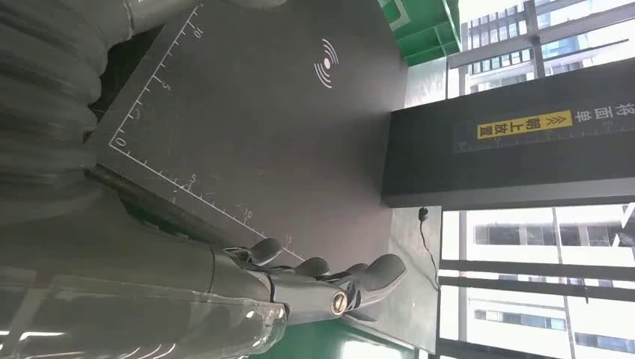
The 3D distance between the point at (120, 78) and the point at (215, 237) comes to 10.9 centimetres.
As far as I can tell, the point at (153, 200) is 18.2 centimetres from the camera.
From the lens, the point at (215, 237) is about 21.6 centimetres away.
The point at (185, 213) has a depth from the camera of 19.7 centimetres.
The camera's distance to the point at (120, 78) comes out to 17.1 centimetres.
